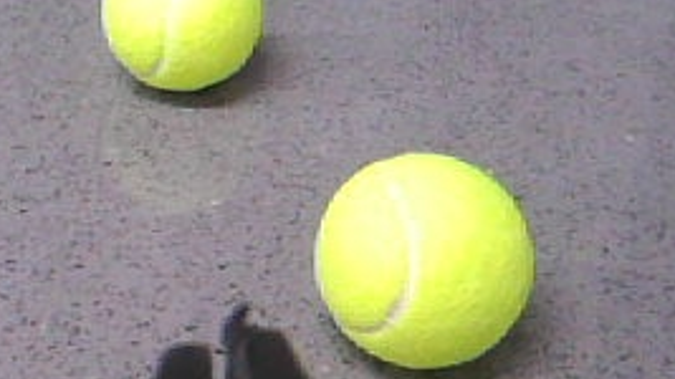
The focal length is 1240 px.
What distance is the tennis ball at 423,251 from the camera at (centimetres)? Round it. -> 37
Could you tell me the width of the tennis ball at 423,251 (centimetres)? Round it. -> 7
